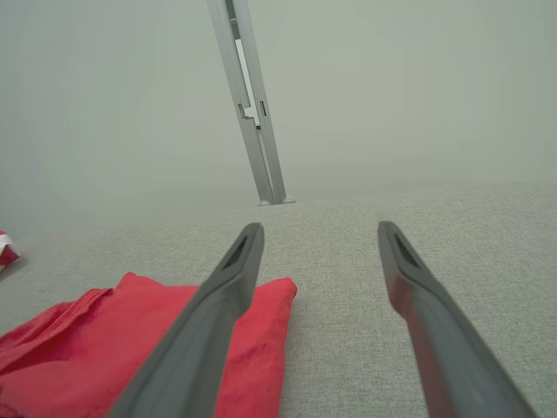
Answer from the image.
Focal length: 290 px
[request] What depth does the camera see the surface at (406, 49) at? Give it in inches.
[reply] About 23.0 inches.
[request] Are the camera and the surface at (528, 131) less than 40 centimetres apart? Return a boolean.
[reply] False
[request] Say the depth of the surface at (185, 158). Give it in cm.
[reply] About 80.2 centimetres.
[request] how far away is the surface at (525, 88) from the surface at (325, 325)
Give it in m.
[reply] About 0.708 metres.
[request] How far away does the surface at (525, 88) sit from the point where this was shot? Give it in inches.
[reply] About 22.4 inches.
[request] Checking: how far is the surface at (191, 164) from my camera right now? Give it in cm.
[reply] About 80.5 centimetres.
